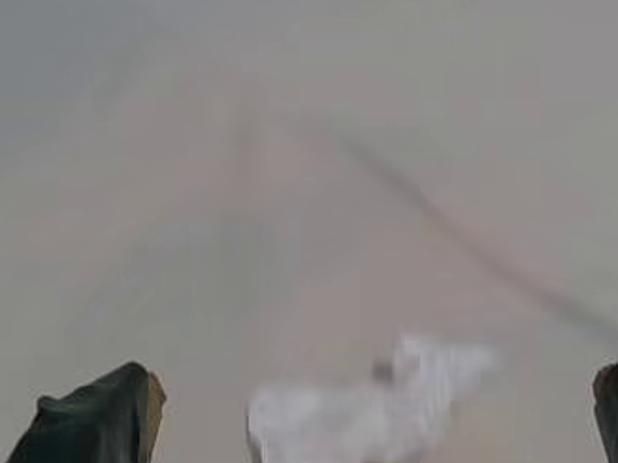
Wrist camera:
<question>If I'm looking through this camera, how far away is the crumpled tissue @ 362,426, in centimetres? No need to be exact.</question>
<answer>27 centimetres</answer>
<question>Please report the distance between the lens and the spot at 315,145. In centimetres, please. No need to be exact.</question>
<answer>43 centimetres</answer>
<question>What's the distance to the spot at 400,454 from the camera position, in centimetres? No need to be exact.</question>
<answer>27 centimetres</answer>
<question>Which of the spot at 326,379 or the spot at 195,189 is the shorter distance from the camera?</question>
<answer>the spot at 326,379</answer>
